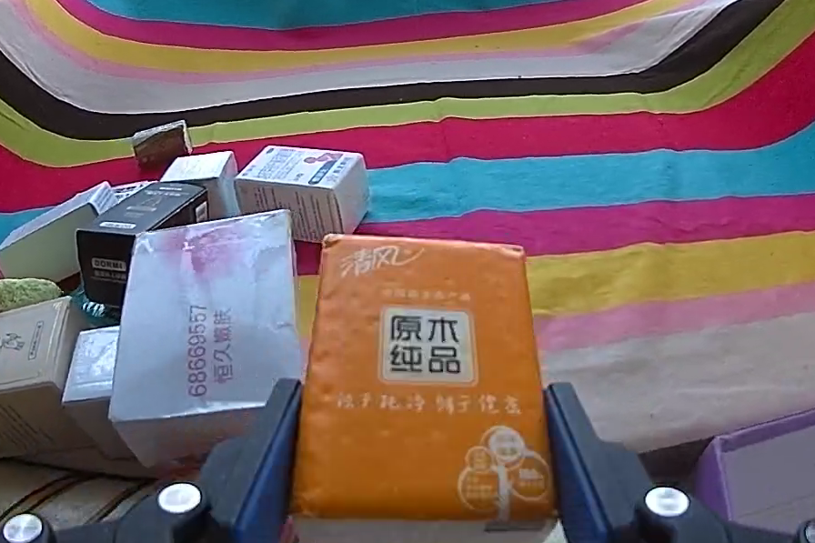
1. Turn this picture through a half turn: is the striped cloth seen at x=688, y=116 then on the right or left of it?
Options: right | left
left
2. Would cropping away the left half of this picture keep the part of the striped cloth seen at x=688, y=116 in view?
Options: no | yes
yes
